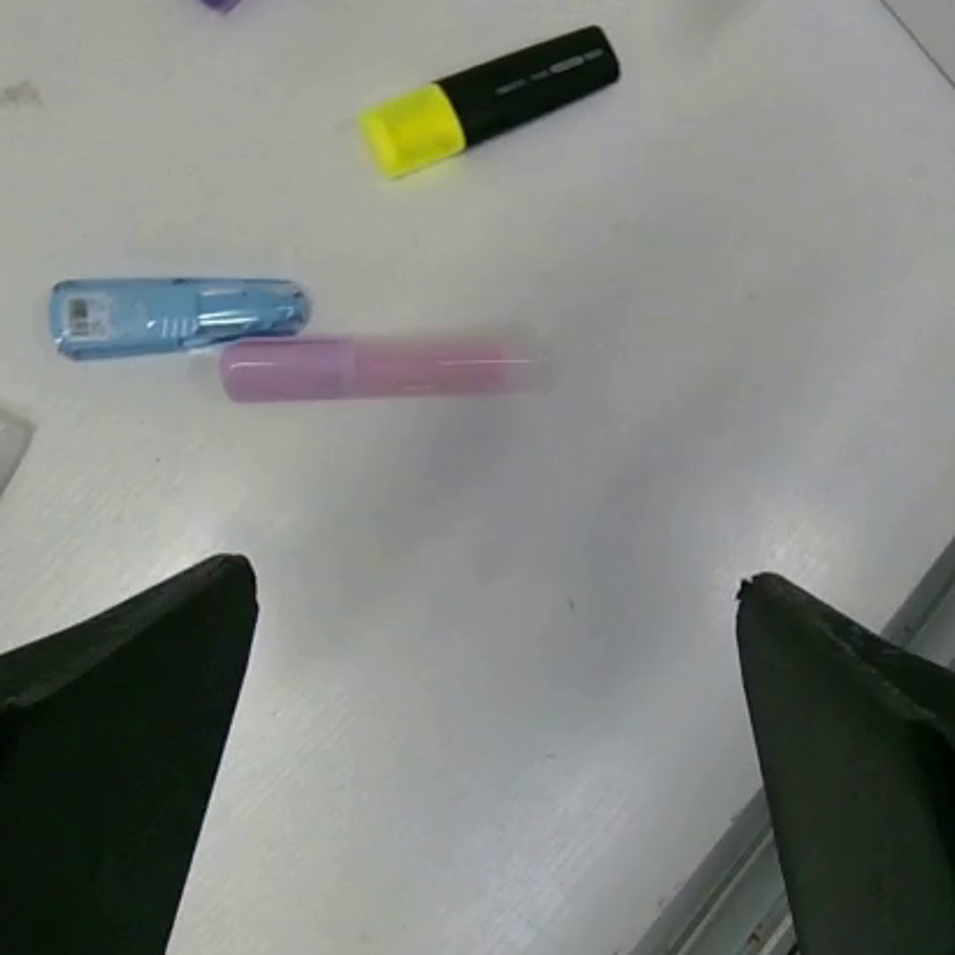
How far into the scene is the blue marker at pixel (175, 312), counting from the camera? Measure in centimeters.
32 centimeters
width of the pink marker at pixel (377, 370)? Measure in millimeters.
23 millimeters
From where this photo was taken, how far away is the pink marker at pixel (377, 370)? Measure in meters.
0.33 meters
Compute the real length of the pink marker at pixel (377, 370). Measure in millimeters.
115 millimeters
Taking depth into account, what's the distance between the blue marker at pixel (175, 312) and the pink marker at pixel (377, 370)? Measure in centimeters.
7 centimeters
